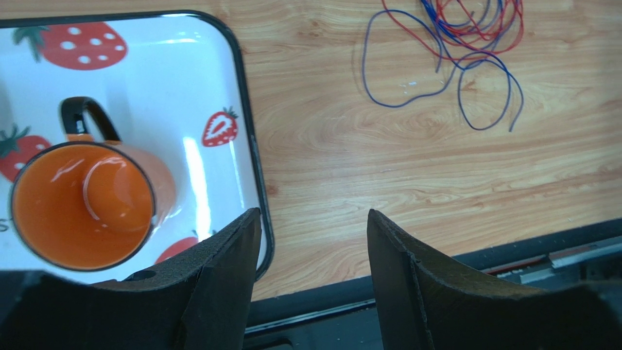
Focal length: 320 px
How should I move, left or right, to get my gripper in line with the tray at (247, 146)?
left

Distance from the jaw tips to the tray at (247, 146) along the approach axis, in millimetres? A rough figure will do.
141 mm

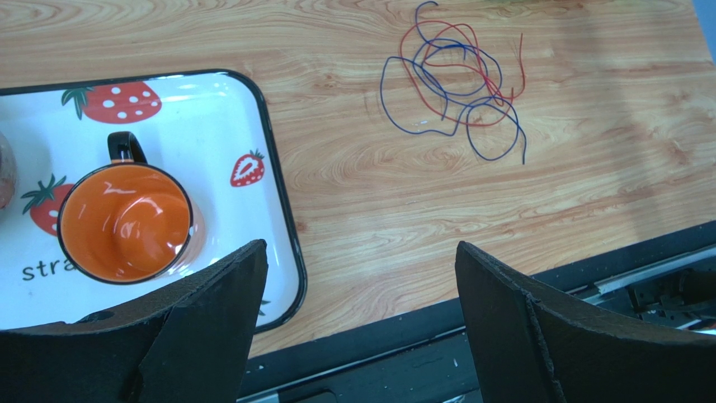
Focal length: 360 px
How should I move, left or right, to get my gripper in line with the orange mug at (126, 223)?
left

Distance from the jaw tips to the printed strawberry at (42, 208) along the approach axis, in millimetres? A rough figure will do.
119 mm

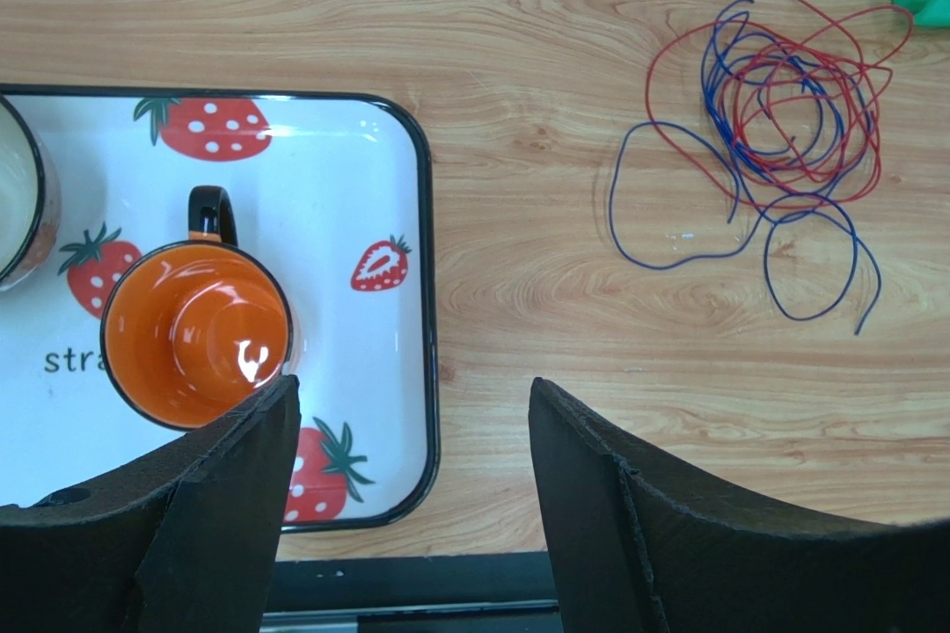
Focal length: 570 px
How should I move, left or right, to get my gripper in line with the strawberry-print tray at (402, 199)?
left

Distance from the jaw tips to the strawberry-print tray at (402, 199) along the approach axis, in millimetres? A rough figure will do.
213 mm

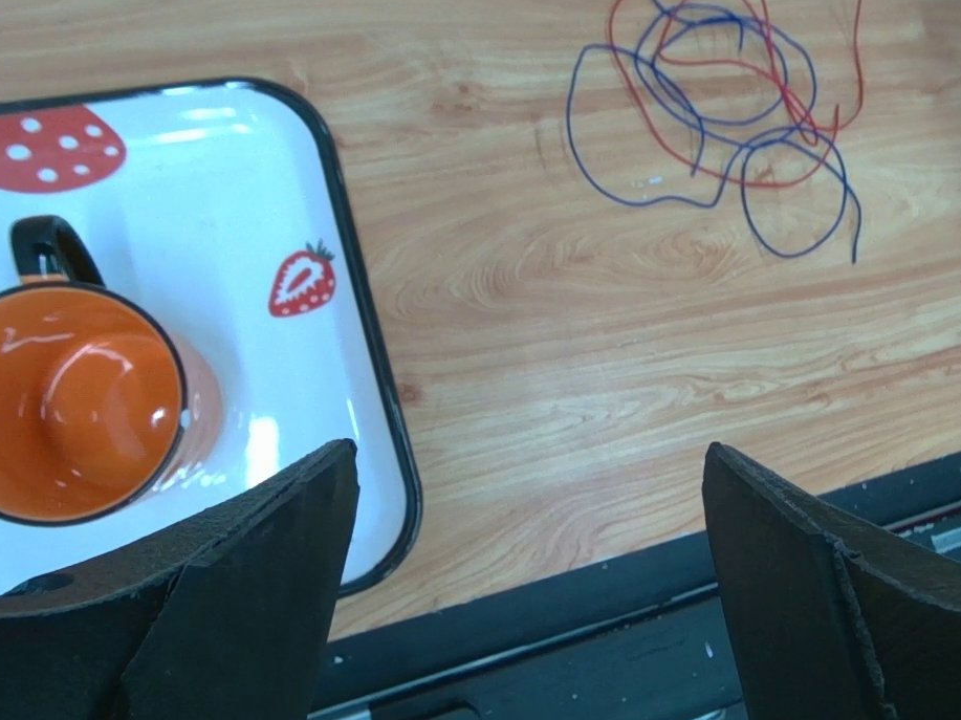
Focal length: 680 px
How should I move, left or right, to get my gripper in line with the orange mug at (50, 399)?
left

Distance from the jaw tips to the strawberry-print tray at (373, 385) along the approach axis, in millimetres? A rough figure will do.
140 mm

